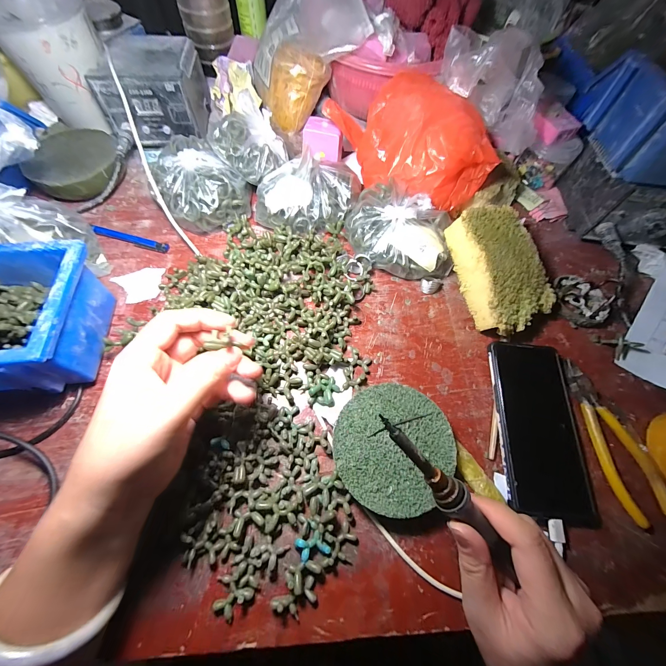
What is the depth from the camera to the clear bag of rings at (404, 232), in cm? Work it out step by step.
Edge pixels: (344, 222), (450, 222)
Actual size across the line of sight ≈ 13.0 cm
Size in the image = 450 - 344 = 106 px
Focal length ≈ 290 px
Distance = focal length · actual size / size in the image = 290 · 13.0 / 106 = 35.6 cm
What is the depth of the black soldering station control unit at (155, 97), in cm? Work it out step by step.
Edge pixels: (87, 83), (208, 84)
Actual size across the line of sight ≈ 17.1 cm
Size in the image = √((208 - 87)² + (84 - 83)²) = 121 px
Distance = focal length · actual size / size in the image = 290 · 17.1 / 121 = 41.0 cm
